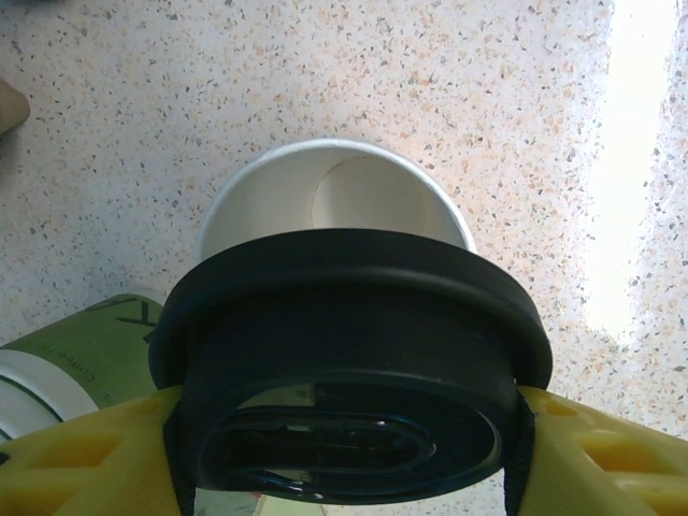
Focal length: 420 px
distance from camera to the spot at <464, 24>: 0.192 m
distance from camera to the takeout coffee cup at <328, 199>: 0.230 m
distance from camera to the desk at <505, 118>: 0.202 m
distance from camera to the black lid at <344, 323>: 0.070 m
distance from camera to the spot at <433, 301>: 0.076 m
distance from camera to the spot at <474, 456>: 0.092 m
